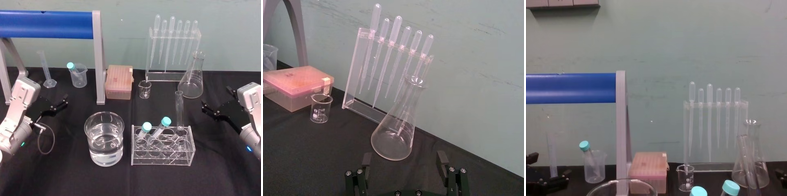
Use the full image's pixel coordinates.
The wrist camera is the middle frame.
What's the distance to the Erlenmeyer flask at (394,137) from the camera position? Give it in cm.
29.8 cm
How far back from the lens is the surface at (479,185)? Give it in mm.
312 mm
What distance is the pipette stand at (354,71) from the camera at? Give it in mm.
363 mm
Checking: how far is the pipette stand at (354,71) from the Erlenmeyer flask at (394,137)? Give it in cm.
17.4 cm
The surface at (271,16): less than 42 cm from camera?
yes
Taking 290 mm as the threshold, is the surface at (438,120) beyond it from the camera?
yes
